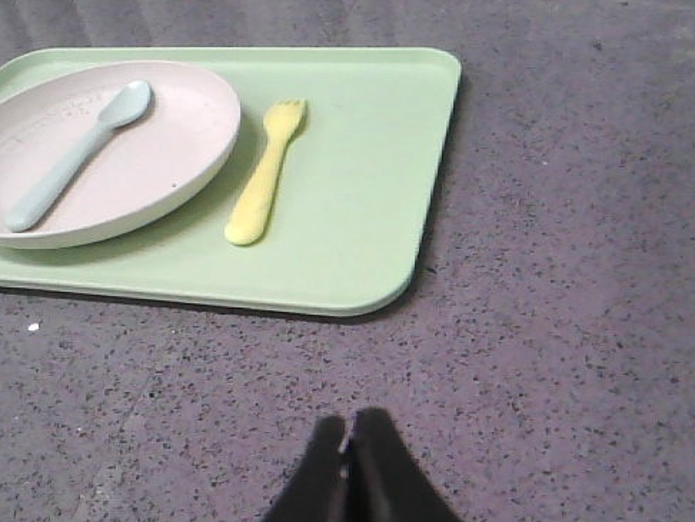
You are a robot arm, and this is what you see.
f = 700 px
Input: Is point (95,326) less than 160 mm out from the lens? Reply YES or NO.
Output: NO
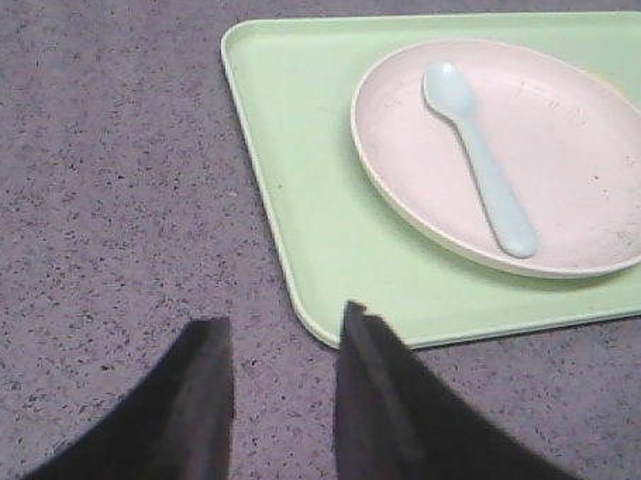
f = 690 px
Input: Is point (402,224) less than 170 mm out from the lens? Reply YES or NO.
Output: NO
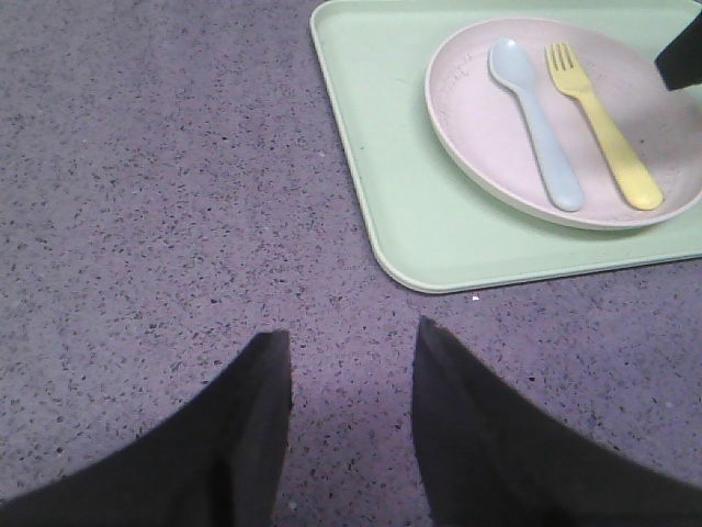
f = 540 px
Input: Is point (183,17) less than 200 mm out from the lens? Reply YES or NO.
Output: NO
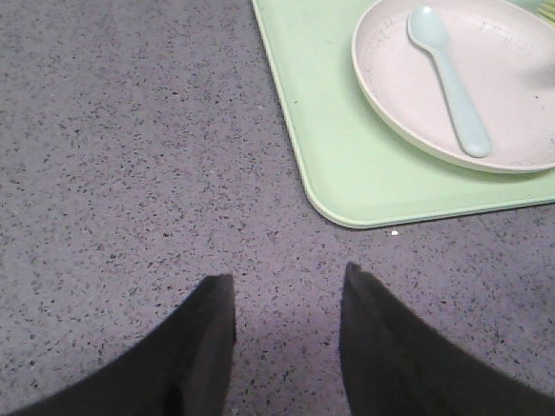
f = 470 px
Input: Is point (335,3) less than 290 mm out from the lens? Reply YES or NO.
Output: NO
